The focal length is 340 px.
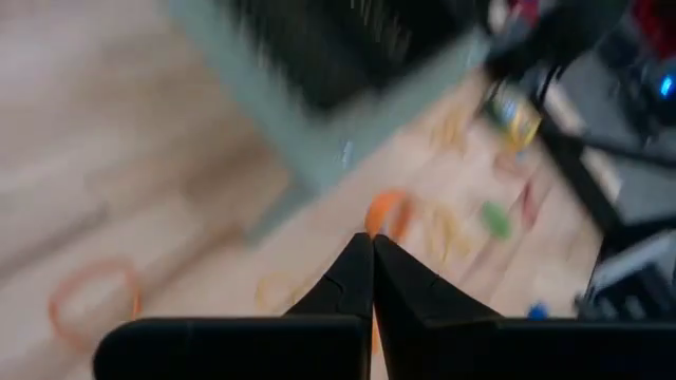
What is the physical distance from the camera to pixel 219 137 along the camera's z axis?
0.317m

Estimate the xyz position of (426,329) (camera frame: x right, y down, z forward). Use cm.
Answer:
(1.4, 2.2, 5.6)

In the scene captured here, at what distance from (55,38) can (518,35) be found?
655 millimetres

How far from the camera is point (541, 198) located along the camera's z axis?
1.813 ft

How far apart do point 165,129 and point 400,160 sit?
26.0 cm

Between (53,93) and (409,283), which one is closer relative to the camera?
(409,283)

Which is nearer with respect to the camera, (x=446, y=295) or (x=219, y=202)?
(x=446, y=295)

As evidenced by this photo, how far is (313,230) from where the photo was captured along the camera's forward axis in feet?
1.106

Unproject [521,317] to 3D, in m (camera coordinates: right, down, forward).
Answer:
(0.239, 0.164, 0.449)

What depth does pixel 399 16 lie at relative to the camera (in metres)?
0.221

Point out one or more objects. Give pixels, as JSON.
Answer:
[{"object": "thin orange rubber band", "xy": [382, 214]}]

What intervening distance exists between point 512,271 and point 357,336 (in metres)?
0.499

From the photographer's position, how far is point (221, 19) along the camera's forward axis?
0.178 metres

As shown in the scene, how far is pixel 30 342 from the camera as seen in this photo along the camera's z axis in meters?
0.216

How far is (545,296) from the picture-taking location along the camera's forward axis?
0.486m

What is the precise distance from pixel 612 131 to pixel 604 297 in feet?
9.285

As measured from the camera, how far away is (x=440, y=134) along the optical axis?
475 millimetres

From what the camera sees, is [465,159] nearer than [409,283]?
No
